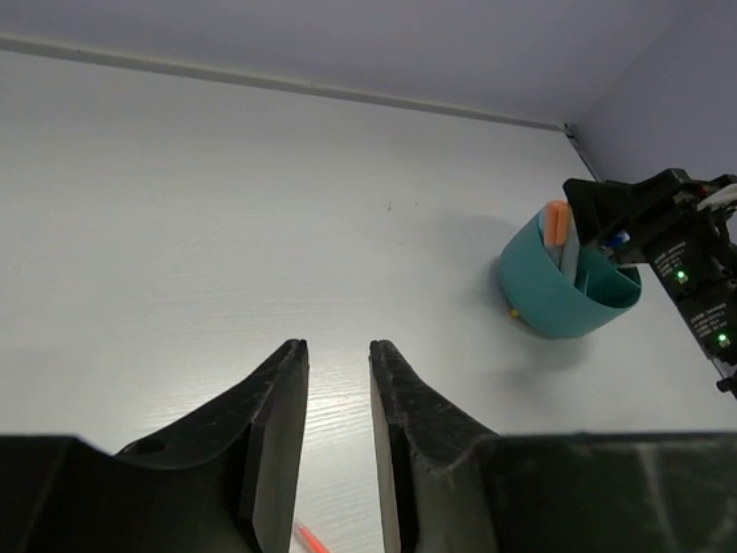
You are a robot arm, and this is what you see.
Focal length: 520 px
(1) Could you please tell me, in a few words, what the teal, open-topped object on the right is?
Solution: A cup
(2) please estimate depth for the cup near (x=565, y=298)
Solution: 21.6 inches.
(3) is pixel (x=682, y=187) nearer to camera compared to pixel (x=498, y=388)
Solution: Yes.
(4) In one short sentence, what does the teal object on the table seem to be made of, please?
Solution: It seems to be made of plastic.
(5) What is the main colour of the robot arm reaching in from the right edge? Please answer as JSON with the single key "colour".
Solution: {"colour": "black"}
